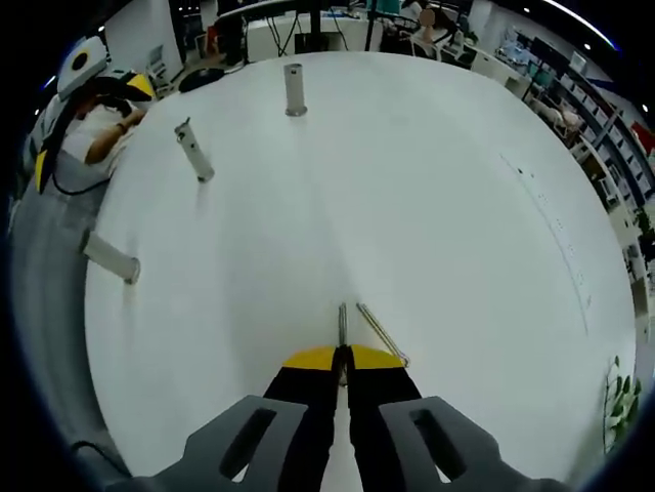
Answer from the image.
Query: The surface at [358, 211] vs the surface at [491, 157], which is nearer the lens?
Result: The surface at [358, 211] is in front.
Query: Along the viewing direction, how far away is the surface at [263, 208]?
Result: I'd say 0.160 m.
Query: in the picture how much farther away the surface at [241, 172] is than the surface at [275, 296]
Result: By about 0.043 m.
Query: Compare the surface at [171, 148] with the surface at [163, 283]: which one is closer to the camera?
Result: The surface at [163, 283] is in front.
